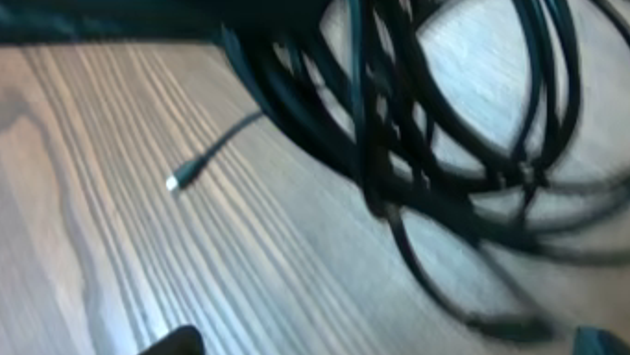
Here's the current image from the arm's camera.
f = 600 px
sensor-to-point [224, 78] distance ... 41 cm
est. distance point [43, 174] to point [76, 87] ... 7 cm
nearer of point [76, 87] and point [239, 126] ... point [239, 126]
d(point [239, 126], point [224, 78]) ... 5 cm
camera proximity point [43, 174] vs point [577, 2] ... point [577, 2]
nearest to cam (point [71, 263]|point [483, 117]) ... point [483, 117]
